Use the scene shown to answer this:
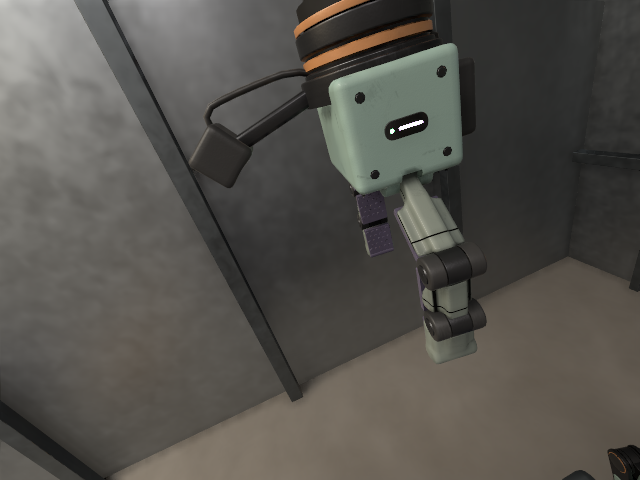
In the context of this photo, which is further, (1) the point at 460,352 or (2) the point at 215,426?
(2) the point at 215,426

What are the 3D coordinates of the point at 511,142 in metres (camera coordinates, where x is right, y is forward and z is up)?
(0.849, 1.265, 0.433)

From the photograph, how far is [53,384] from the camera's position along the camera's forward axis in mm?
1079

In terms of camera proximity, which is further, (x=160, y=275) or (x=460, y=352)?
(x=160, y=275)

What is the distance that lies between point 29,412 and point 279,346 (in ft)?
3.18

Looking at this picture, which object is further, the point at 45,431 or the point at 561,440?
the point at 45,431

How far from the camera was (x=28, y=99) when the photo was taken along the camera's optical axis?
2.492ft

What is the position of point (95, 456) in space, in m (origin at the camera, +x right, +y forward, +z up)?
(-0.992, 1.261, -0.957)

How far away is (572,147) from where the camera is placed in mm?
1381

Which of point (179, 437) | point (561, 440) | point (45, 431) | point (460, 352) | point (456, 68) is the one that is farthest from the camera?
point (179, 437)

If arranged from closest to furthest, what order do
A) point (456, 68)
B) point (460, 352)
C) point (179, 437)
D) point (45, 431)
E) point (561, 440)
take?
point (456, 68) < point (460, 352) < point (561, 440) < point (45, 431) < point (179, 437)

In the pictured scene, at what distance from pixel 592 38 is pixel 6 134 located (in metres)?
2.10

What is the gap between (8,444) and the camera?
1038 millimetres

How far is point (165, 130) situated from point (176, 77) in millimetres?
166

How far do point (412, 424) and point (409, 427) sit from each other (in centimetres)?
1.7

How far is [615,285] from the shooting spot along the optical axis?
1.44m

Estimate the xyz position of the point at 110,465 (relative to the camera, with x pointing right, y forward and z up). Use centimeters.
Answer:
(-95.7, 130.4, -103.0)

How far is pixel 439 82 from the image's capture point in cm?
11.5

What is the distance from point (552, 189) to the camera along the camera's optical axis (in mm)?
1449

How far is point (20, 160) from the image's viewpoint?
2.632 ft

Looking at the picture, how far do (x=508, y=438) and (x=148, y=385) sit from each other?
1416 mm

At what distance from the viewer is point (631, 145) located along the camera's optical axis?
4.033 feet

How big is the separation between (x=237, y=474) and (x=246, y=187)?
1167mm
